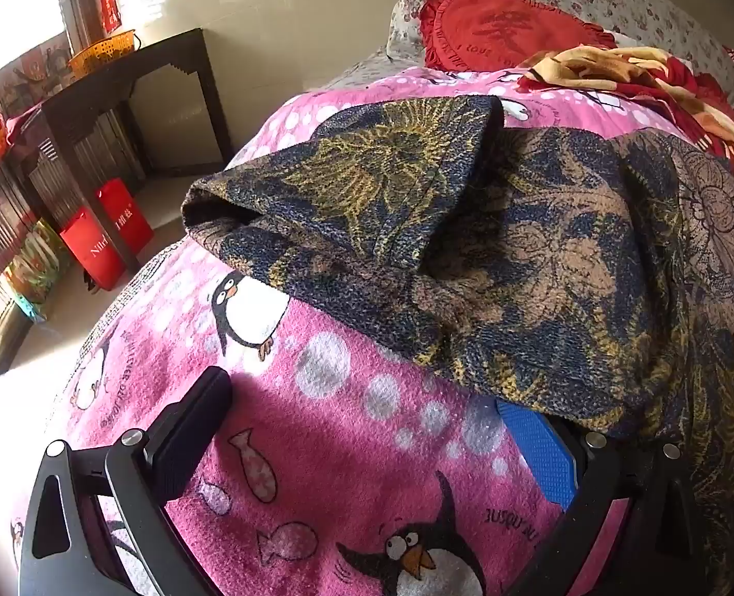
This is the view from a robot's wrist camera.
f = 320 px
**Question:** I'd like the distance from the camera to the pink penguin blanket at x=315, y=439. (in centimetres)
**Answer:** Roughly 9.3 cm.

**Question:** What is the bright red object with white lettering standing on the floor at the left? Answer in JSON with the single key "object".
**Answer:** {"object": "bag"}

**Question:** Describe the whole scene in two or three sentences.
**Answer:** A bed is covered with a pink blanket printed with cartoon penguins, fish and pale spots, and a dark cloth with a floral pattern lies bunched on top of it. A red cushion and a patterned red and yellow cloth are at the far end, while a dark table with an orange basket on it and a red bag near its legs stands to the left. The two black jaws of a gripper reach in from the bottom of the view.

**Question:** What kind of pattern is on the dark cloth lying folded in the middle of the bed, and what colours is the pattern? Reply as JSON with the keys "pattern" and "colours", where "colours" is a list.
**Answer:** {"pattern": "floral", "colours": ["yellow", "tan"]}

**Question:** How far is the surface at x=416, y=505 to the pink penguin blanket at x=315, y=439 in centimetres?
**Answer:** The distance is about 3.8 cm.

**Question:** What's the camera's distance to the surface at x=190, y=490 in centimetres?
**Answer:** The camera is 7.8 cm from the surface at x=190, y=490.

